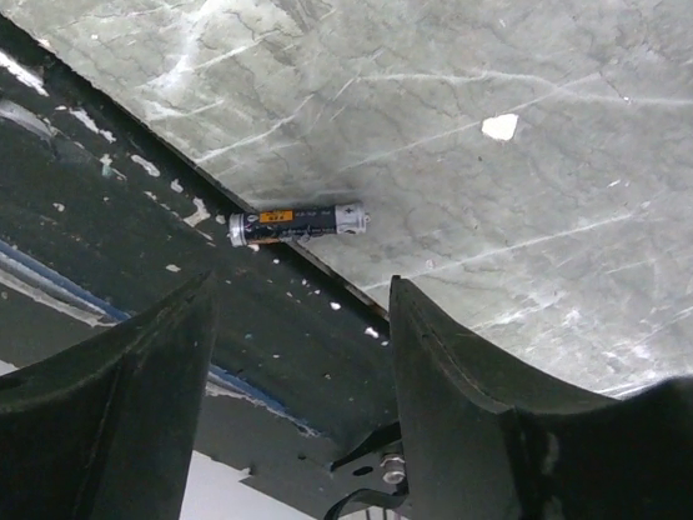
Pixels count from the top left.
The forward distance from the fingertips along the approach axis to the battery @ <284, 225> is 0.02 m.
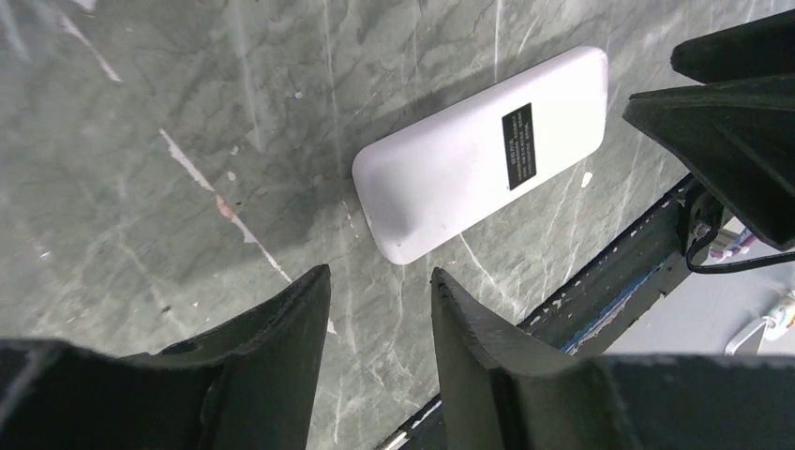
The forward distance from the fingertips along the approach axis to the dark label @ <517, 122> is 0.06 m.
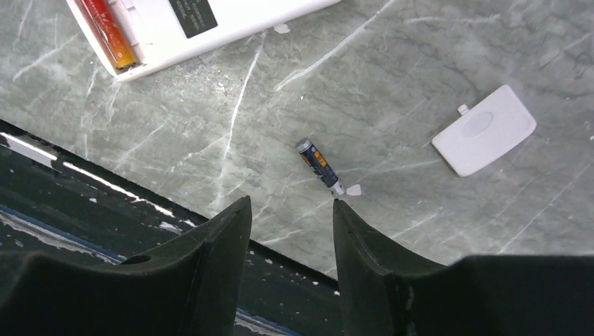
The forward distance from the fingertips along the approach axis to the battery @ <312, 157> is 0.04 m.
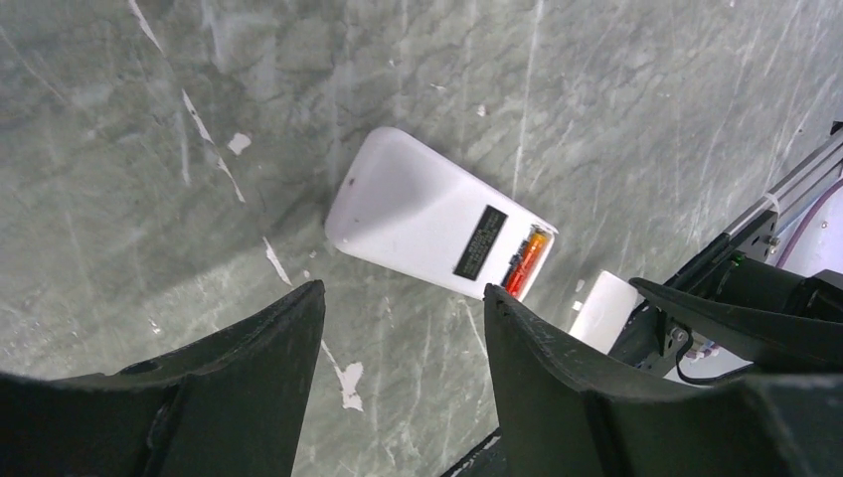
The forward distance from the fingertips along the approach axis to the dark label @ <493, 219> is 0.06 m.
